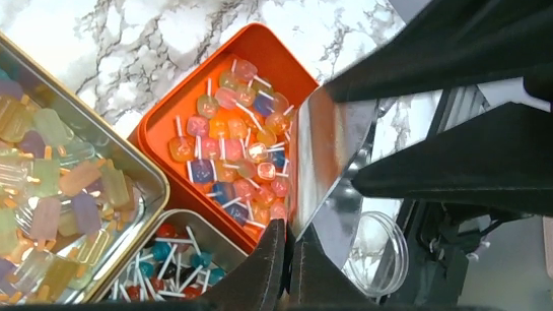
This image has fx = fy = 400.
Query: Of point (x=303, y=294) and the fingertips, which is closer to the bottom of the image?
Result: Point (x=303, y=294).
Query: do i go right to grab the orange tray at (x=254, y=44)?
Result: No.
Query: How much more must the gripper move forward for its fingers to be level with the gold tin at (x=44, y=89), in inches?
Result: 5.1 in.
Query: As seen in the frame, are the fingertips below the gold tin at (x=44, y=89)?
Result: Yes.
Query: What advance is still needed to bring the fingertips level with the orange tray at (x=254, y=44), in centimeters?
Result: 27.7 cm.
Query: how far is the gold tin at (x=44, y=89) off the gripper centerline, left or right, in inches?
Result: 6.7 in left.
